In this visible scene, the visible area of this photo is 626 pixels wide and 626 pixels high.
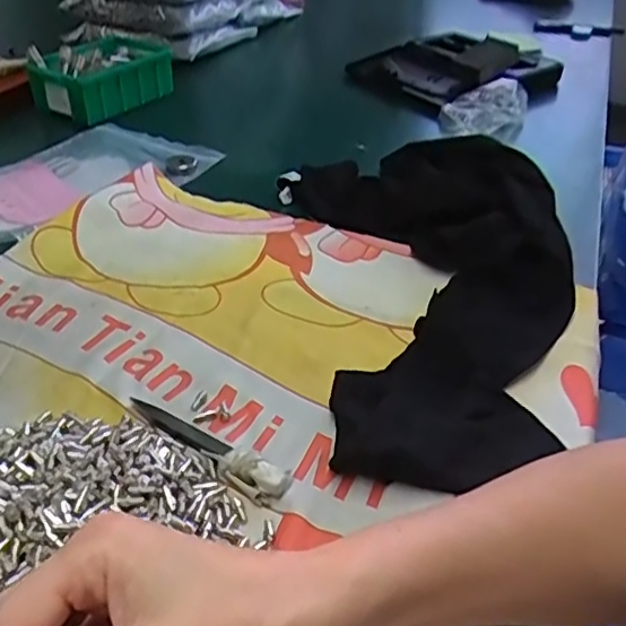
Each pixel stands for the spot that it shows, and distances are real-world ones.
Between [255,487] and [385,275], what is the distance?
0.707 ft

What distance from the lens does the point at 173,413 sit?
0.377m

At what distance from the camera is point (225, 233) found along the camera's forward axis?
0.543 m

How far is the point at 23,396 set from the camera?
385mm

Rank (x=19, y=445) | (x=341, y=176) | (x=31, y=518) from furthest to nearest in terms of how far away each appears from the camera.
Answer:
1. (x=341, y=176)
2. (x=19, y=445)
3. (x=31, y=518)

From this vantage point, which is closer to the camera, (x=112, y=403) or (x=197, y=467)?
(x=197, y=467)

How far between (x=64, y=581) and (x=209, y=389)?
0.197m

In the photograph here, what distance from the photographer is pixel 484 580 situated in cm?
24.5

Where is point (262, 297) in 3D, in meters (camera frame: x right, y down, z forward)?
(-0.036, -0.011, 0.467)

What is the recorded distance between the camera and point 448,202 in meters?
0.524

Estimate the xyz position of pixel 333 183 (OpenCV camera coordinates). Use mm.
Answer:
(18, -112, 572)

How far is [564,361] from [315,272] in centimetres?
18.4

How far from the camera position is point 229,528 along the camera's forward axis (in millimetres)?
313

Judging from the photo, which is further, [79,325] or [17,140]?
[17,140]

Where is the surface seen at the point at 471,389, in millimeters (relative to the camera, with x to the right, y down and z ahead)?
(93, 44, 385)

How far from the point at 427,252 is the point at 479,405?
0.510 ft

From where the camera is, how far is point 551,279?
0.459m

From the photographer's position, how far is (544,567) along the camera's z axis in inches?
10.00

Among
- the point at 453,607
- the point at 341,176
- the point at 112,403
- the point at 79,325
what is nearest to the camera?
the point at 453,607

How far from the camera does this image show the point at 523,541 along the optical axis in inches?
9.86

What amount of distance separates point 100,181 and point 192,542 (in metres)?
0.451

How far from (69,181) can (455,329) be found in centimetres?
38.4

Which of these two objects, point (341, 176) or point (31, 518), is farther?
point (341, 176)
